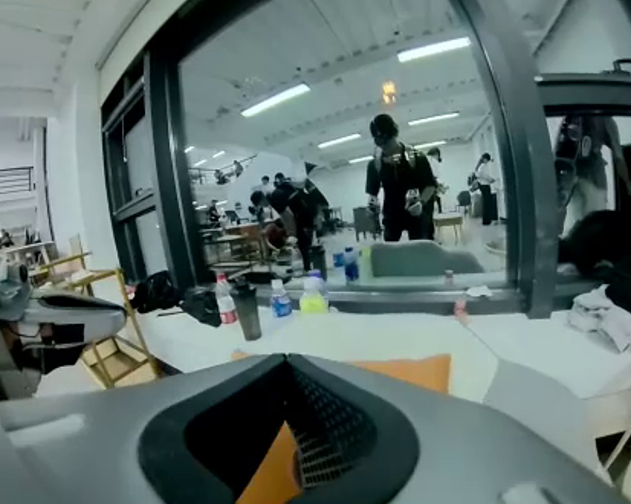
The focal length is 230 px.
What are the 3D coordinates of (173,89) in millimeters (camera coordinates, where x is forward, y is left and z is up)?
(1157, 914, 1081)

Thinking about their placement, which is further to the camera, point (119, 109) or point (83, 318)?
point (119, 109)

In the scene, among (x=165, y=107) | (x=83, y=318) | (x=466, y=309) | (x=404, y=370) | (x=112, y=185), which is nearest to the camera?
(x=83, y=318)

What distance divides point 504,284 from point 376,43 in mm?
3328

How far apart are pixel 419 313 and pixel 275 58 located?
334.8cm

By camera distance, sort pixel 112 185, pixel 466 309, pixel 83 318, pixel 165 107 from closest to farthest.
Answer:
pixel 83 318, pixel 466 309, pixel 165 107, pixel 112 185

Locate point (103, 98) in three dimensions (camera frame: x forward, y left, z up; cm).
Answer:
(125.2, 176.9, 131.7)

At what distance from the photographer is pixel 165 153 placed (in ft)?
3.821

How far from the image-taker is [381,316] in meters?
0.761

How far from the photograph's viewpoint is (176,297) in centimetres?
122.6

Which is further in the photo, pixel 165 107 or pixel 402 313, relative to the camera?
pixel 165 107

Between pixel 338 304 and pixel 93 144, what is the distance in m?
2.317

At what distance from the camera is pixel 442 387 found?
30.9cm

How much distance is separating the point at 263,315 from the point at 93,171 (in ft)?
6.397

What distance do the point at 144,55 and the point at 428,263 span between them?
218.8cm

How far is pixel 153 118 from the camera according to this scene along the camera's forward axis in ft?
3.532

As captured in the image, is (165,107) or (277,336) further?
(165,107)

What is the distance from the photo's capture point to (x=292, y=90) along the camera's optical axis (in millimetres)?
2811

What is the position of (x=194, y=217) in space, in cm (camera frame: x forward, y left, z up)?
(133.8, 76.5, 21.9)

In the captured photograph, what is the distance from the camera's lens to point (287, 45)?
2.232m

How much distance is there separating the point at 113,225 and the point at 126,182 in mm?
404

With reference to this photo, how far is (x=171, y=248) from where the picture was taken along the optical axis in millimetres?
1216

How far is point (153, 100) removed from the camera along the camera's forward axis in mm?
1060
